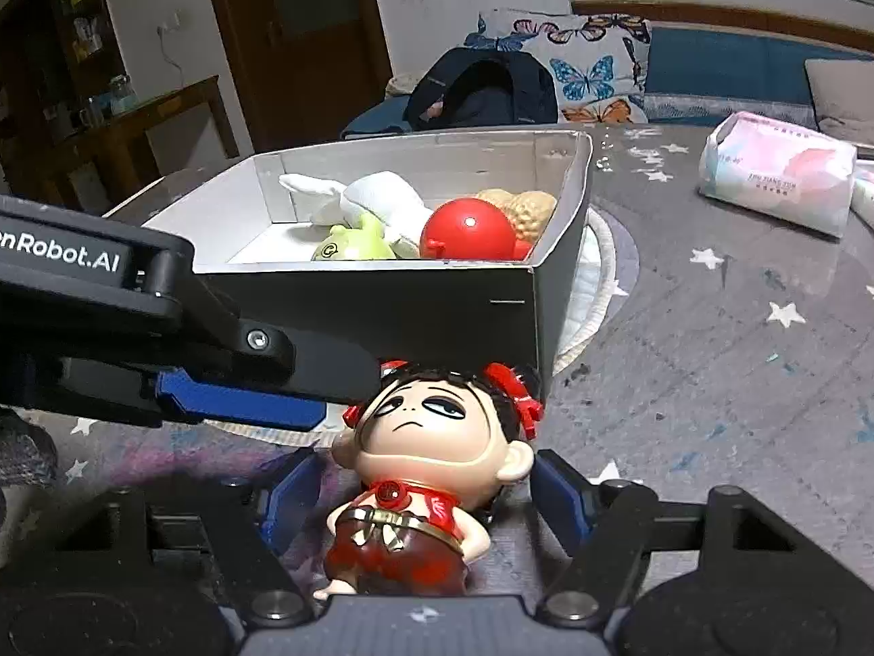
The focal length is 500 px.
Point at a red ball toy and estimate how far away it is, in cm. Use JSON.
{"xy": [466, 226], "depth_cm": 22.7}
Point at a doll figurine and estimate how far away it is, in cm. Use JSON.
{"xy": [437, 443], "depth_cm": 12.5}
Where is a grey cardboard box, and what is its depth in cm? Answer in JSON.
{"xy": [459, 315], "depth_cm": 18.4}
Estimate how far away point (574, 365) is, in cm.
22.4
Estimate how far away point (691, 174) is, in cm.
37.7
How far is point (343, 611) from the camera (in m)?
0.055
